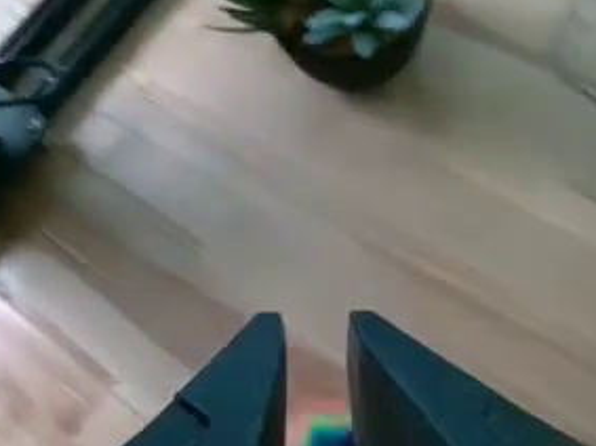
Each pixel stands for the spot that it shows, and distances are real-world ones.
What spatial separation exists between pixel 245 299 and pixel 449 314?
120 mm

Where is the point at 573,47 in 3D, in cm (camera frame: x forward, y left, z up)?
(43.9, -17.2, 11.0)

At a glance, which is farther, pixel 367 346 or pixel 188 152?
pixel 188 152

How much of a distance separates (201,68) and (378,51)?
15.7 cm

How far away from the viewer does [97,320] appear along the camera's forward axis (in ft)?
1.42

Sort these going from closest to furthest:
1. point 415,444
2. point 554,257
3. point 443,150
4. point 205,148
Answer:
point 415,444 → point 554,257 → point 443,150 → point 205,148

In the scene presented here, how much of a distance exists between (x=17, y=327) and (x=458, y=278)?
0.28 metres

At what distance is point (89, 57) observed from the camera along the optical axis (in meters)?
0.51

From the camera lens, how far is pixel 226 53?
49.6cm

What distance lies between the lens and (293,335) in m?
0.40

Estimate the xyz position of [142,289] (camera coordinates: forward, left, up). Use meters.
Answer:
(0.435, 0.101, -0.043)

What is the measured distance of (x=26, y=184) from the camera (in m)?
0.49

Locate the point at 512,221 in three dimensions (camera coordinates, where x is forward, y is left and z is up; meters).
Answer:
(0.402, -0.123, 0.001)

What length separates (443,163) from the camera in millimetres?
426

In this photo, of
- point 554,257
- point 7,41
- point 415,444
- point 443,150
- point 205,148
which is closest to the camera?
point 415,444

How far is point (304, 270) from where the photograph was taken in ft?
1.37

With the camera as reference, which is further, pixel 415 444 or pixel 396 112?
pixel 396 112

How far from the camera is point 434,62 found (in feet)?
1.50

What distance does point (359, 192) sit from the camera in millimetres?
430

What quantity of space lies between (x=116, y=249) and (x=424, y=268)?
0.657 ft

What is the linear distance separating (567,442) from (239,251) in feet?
1.21

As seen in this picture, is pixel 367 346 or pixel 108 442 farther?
pixel 108 442

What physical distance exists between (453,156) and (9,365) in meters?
0.31
